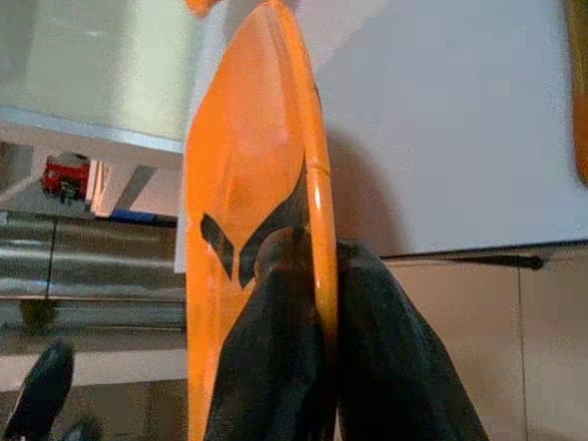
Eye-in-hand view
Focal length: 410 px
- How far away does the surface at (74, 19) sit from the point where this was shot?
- 511 millimeters
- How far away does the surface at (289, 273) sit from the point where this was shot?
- 71 millimeters
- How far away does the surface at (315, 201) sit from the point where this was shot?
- 72 millimeters
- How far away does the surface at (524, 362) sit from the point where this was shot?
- 809 millimeters
